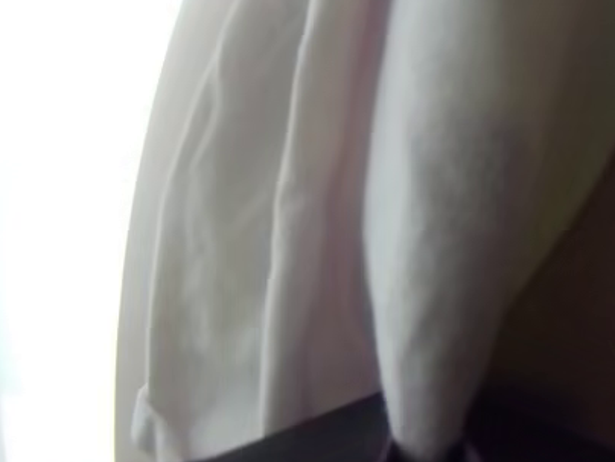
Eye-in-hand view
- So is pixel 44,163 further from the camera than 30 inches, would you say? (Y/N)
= N.
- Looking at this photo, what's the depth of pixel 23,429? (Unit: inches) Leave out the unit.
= 20.6
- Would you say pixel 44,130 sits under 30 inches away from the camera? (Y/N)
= Y.
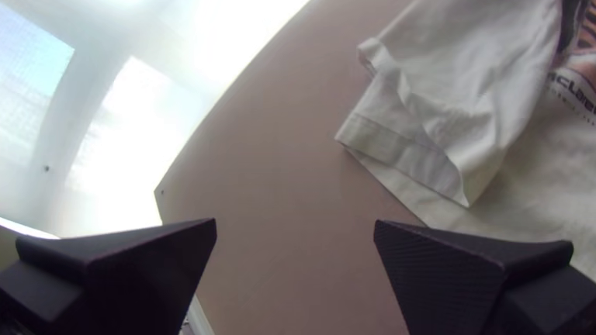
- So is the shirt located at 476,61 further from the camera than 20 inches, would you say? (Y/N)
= N.
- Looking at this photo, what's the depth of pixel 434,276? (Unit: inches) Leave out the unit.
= 2.6
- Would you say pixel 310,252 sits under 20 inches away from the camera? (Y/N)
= Y.
